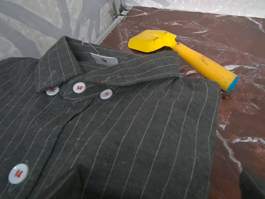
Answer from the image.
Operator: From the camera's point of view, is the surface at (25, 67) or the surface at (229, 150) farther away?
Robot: surface at (25, 67)
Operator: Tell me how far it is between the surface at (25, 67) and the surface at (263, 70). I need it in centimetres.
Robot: 32.4
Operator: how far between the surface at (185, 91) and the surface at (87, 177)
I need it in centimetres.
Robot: 9.5
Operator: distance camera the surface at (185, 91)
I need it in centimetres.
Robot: 14.0
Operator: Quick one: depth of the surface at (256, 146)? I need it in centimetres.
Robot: 16.1
